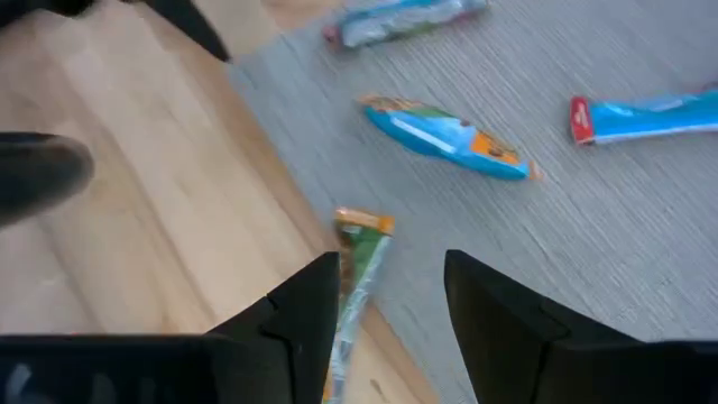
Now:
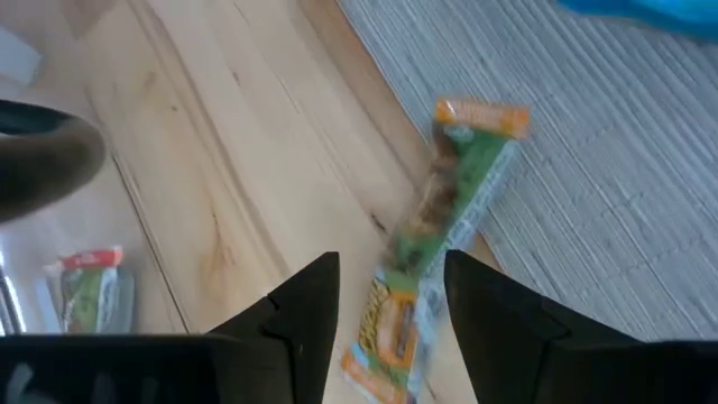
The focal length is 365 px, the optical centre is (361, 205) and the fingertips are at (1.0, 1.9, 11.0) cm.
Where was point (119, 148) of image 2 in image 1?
[65, 246]
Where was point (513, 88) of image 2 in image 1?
[387, 204]
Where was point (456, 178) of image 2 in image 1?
[352, 261]
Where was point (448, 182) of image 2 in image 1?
[348, 264]
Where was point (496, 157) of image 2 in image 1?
[376, 247]
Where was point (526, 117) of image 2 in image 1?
[393, 223]
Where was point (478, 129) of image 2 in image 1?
[363, 228]
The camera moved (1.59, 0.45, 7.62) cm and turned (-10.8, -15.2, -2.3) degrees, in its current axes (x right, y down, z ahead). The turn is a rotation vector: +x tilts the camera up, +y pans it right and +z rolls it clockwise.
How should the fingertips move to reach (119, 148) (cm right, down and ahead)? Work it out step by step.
In image 1: (65, 246)
Lens distortion: small
Without the rotation = (65, 246) rotated by (10.8, 15.2, 2.3) degrees = (200, 167)
Disparity in x = 200 - 119 = 81 px
Pixels from centre = 200 - 361 = -161 px
Depth = (focal length * move right - pixels from centre * move ahead) / disparity = (365 * 1.59 - (-161) * 7.62) / 81 = (580.35 - (-1226.82)) / 81 = 1807.17 / 81 = 22.3 cm
Right of the camera: about -15.0 cm
Down from the camera: about -3.5 cm
From the fingertips = (right, down, depth) - fingertips = (-15.0, -3.5, 22.3) - (1.0, 1.9, 11.0) = (-16.0, -5.4, 11.3) cm
Between the fingers? no
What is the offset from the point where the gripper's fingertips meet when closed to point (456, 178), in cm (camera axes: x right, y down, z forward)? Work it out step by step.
In image 1: (352, 261)
Lens distortion: small
Without the rotation = (352, 261) rotated by (10.8, 15.2, 2.3) degrees = (449, 194)
Disparity in y = 194 - 178 = 16 px
Pixels from centre = 194 - 205 = -11 px
Depth = (focal length * move down - pixels from centre * move ahead) / disparity = (365 * 0.45 - (-11) * 7.62) / 16 = (164.25 - (-83.82)) / 16 = 248.07 / 16 = 15.5 cm
Right of the camera = (x - centre x) * depth / focal length = (456 - 361) * 15.5 / 365 = 4.0 cm
Down from the camera = (y - centre y) * depth / focal length = (178 - 205) * 15.5 / 365 = -1.1 cm
From the fingertips = (right, down, depth) - fingertips = (4.0, -1.1, 15.5) - (1.0, 1.9, 11.0) = (3.0, -3.0, 4.5) cm
Between the fingers? no
